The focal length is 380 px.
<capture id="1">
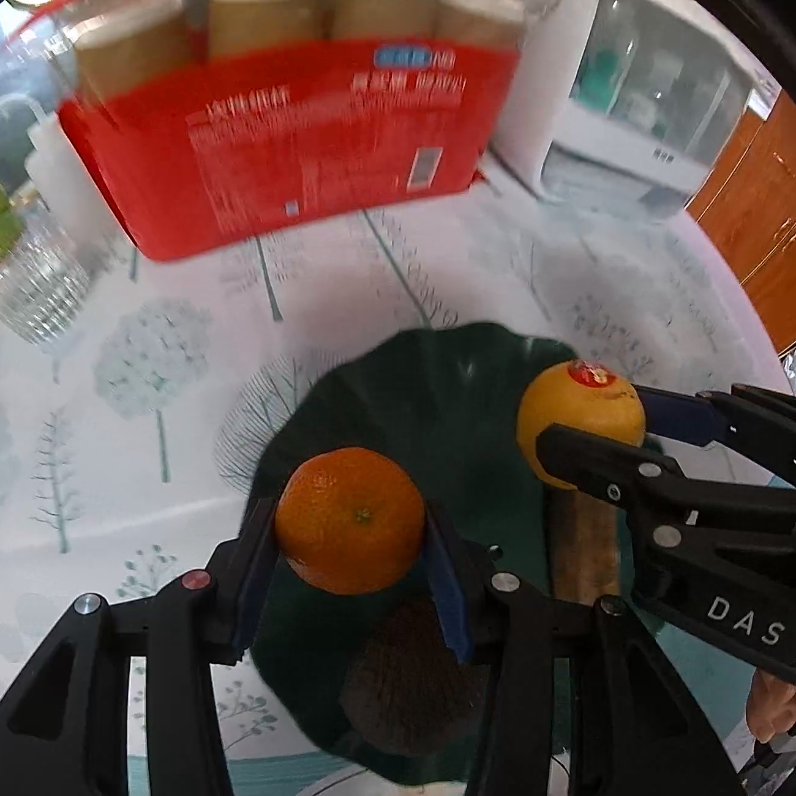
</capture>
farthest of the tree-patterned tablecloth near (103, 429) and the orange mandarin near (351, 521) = The tree-patterned tablecloth
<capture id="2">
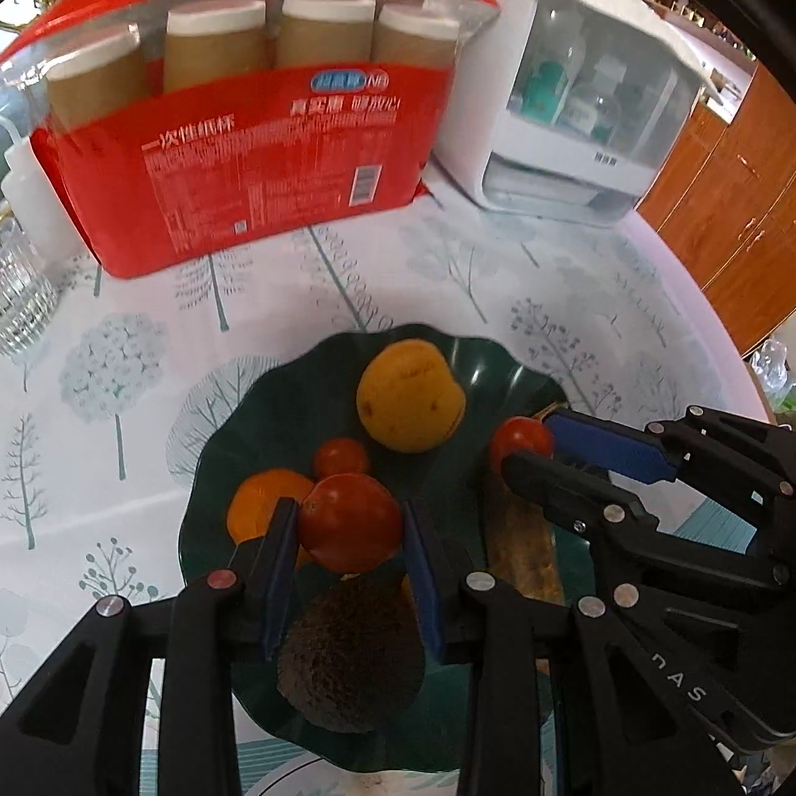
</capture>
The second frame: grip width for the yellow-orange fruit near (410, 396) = 5.0 cm
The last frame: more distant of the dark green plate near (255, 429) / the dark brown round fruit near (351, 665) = The dark green plate
